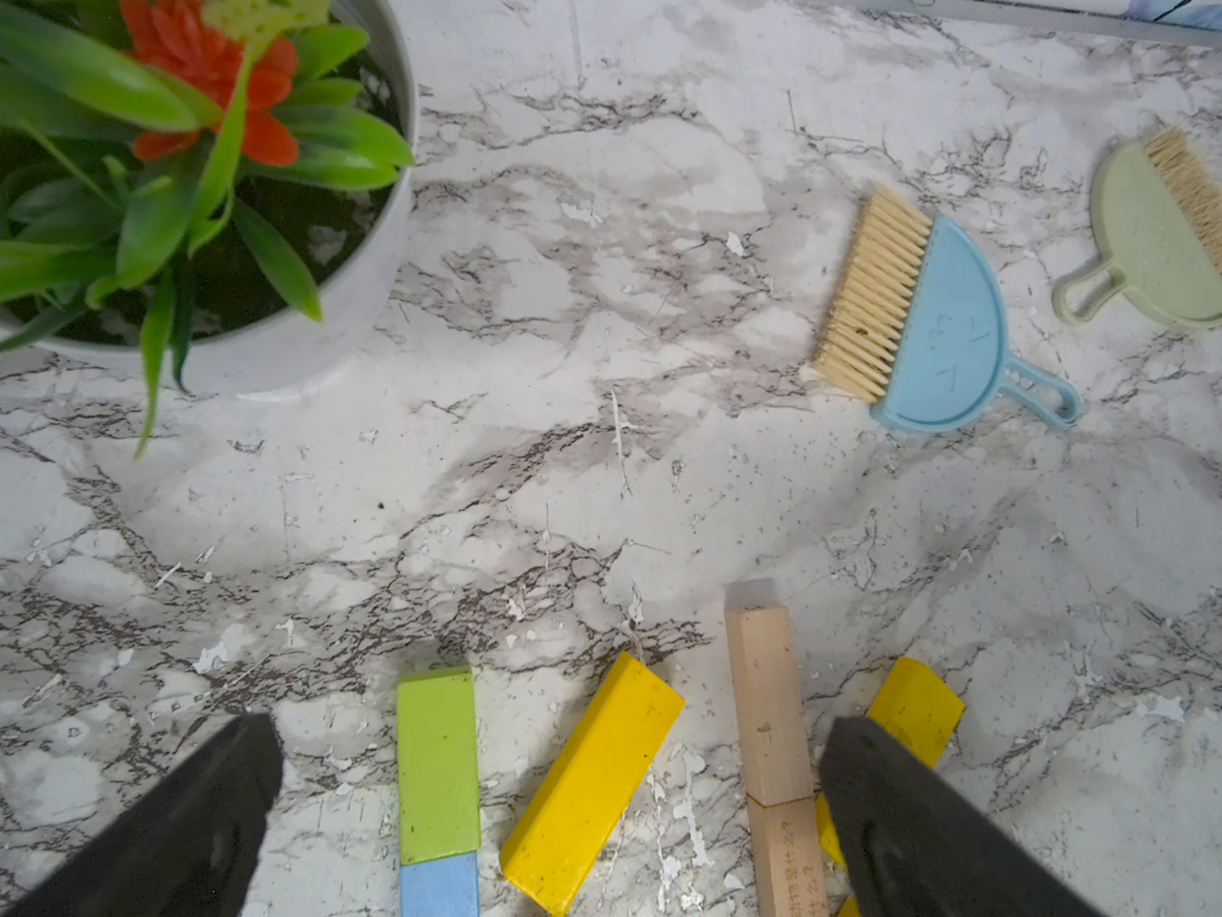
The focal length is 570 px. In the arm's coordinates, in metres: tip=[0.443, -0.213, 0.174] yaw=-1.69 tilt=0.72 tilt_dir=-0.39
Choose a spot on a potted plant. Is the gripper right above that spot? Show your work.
Potted plant: pixel (52, 103)
Where the gripper would land: (463, 625)
Gap right in the picture ≈ -0.078 m
Gap up in the picture ≈ 0.089 m
Picture right, in the arm's axes = (cos(yaw), sin(yaw)) = (cos(-1.69), sin(-1.69)) = (-0.119, -0.993)
Picture up, in the arm's axes = (-sin(yaw), cos(yaw)) = (0.993, -0.119)
Move = gap right * picture right + gap up * picture up = -0.078 * (-0.119, -0.993) + 0.089 * (0.993, -0.119) = (0.098, 0.067) m
Target = tip + move = (0.443, -0.213) + (0.098, 0.067) = (0.541, -0.146) m
Length of the move = sqrt(0.098^2 + 0.067^2) = 0.119 m
Lined up (within 0.02 m)? 0.119 >= 0.02, so no
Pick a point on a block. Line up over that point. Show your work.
Block: pixel (586, 791)
Where the gripper would land: (463, 625)
Gap right in the picture ≈ 0.049 m
Gap up in the picture ≈ -0.059 m
Picture right, in the arm's axes = (cos(yaw), sin(yaw)) = (cos(-1.69), sin(-1.69)) = (-0.119, -0.993)
Picture up, in the arm's axes = (-sin(yaw), cos(yaw)) = (0.993, -0.119)
Move = gap right * picture right + gap up * picture up = 0.049 * (-0.119, -0.993) + (-0.059) * (0.993, -0.119) = (-0.064, -0.042) m
Target = tip + move = (0.443, -0.213) + (-0.064, -0.042) = (0.379, -0.255) m
Length of the move = sqrt((-0.064)^2 + (-0.042)^2) = 0.077 m
Lined up already (within 0.02 m)? 0.077 >= 0.02, so no
